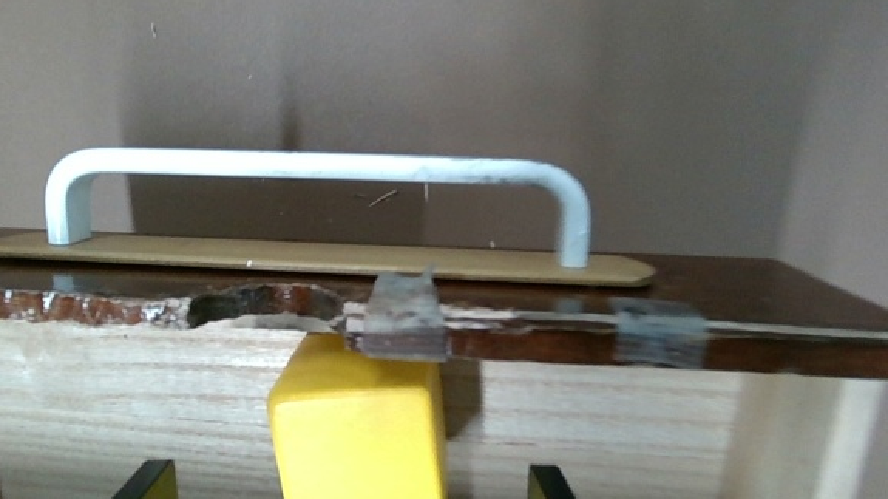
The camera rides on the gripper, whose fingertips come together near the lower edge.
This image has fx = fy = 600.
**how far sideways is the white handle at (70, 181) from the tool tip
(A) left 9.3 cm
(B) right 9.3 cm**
A

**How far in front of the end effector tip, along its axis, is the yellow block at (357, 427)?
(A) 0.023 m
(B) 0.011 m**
A

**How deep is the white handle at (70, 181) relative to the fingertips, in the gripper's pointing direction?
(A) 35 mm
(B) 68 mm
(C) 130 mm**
A

